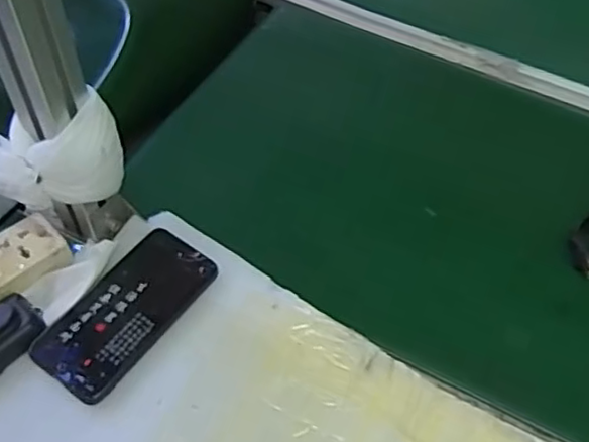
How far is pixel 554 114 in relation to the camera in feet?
2.520

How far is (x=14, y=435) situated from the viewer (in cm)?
48.3

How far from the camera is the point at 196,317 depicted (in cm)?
54.3

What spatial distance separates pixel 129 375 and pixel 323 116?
41.5 cm

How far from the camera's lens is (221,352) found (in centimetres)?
52.7

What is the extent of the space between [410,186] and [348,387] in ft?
1.185

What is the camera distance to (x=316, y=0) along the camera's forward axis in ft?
2.788

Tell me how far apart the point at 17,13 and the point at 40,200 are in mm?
155

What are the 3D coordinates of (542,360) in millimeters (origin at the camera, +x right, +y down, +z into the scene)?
(218, 123, 559)

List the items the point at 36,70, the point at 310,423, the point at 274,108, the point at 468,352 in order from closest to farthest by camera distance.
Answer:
the point at 36,70, the point at 310,423, the point at 468,352, the point at 274,108

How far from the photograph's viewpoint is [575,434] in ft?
1.717

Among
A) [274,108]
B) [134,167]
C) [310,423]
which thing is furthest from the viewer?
[274,108]

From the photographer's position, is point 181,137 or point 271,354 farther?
point 181,137

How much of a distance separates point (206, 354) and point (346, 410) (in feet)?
0.400

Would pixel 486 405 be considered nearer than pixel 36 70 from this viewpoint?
No

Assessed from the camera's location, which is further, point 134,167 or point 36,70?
point 134,167

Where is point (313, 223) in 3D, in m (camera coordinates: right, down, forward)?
(0.024, 0.003, 0.804)

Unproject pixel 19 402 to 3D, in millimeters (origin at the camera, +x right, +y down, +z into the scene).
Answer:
(-212, 139, 495)

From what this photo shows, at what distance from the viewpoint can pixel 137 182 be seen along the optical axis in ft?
2.292

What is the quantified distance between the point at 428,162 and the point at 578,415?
0.370m

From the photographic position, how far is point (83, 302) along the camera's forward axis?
542 mm

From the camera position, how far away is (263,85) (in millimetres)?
767

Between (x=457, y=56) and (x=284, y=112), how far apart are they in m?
0.229
